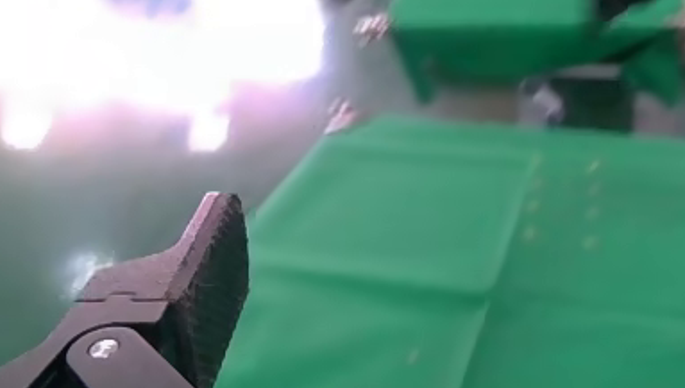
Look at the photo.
From the camera's point of view, which is nearer: the spot at (x=331, y=245) or the spot at (x=476, y=328)?
the spot at (x=476, y=328)
From the camera's point of view, which is nearer: the spot at (x=319, y=360) or the spot at (x=492, y=233)?
the spot at (x=319, y=360)
From the camera's point of view, which is nearer: the spot at (x=380, y=340) or the spot at (x=474, y=227)?
the spot at (x=380, y=340)
